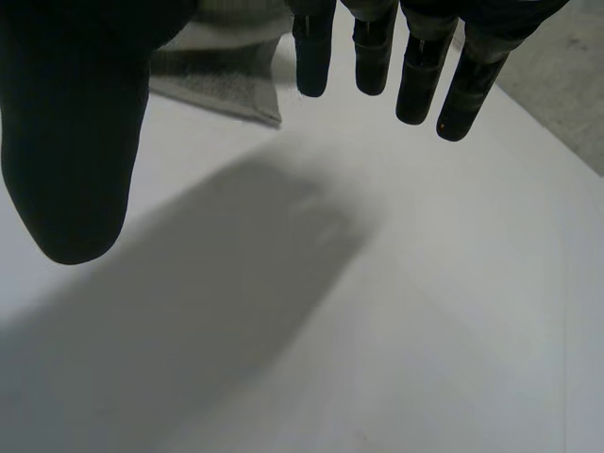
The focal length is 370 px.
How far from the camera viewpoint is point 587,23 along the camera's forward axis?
53.4 centimetres

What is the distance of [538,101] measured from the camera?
609 millimetres

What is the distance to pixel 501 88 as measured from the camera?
2.043 feet

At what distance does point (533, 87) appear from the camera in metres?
0.60

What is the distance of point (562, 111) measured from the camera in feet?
1.97

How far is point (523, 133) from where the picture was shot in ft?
1.77

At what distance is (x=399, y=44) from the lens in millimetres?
490

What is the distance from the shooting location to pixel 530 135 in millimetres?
550
